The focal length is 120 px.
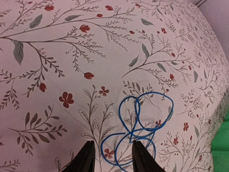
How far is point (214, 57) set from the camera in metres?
0.329

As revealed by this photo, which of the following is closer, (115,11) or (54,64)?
(54,64)

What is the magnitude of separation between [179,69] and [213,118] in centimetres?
16.8

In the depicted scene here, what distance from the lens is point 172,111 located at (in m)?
0.179

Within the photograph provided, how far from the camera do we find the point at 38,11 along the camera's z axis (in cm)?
14.3

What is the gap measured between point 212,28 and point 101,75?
717mm

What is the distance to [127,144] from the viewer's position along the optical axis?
138 millimetres

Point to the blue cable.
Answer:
[135, 129]

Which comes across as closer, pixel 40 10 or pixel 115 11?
pixel 40 10

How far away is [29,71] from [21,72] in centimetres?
1.1

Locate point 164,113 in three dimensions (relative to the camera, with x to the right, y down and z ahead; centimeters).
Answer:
(7.7, 4.5, 17.1)

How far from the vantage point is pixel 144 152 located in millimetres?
72

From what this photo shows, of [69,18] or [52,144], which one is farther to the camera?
[69,18]

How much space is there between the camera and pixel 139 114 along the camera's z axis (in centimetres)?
15.6

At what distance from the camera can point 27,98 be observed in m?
0.112

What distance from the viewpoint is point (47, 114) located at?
0.382 ft

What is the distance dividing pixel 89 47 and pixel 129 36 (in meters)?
0.074

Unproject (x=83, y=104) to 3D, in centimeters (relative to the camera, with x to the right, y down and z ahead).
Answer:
(-3.4, 2.3, 13.4)
